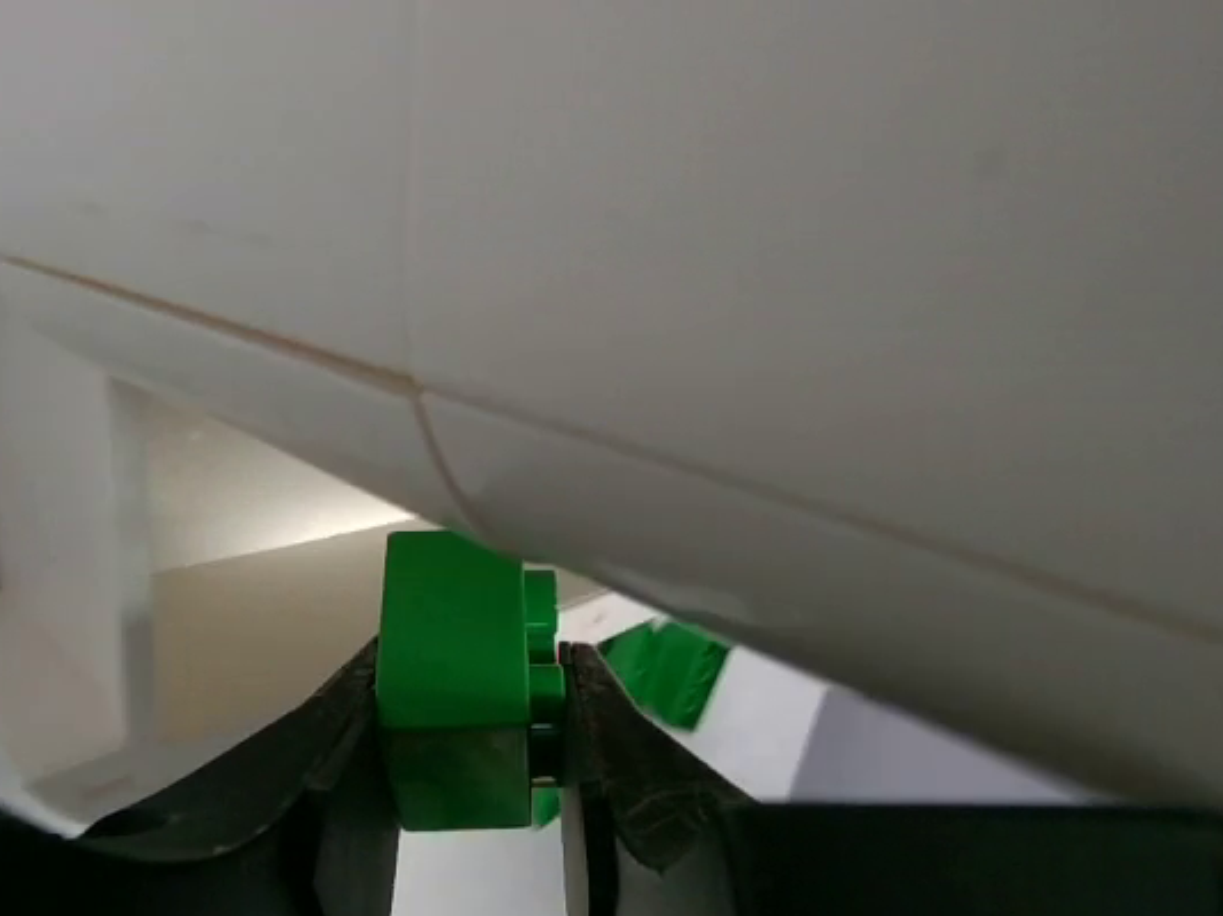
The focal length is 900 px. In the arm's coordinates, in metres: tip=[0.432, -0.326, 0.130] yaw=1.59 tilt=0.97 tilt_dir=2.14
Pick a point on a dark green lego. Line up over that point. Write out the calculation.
Dark green lego: at (452, 669)
Going straight down, the gripper lands at: (150, 510)
Offset right in the picture ≈ -0.022 m (measured in the arm's xy plane; from this camera angle, the point appears right of the landing spot)
Offset up in the picture ≈ 0.014 m (measured in the arm's xy plane; from this camera angle, the point appears below the landing spot)
Picture right, in the arm's axes = (cos(yaw), sin(yaw)) = (cos(1.59), sin(1.59)) = (-0.019, 1.000)
Picture up, in the arm's axes = (-sin(yaw), cos(yaw)) = (-1.000, -0.019)
Move = offset right × picture right + offset up × picture up = -0.022 × (-0.019, 1.000) + 0.014 × (-1.000, -0.019) = (-0.014, -0.022) m
Goal = tip + move = (0.432, -0.326) + (-0.014, -0.022) = (0.418, -0.348) m
Distance to move = √((-0.014)² + (-0.022)²) = 0.026 m
Lined up to begin with (within 0.02 m)? 0.026 ≥ 0.02, so no
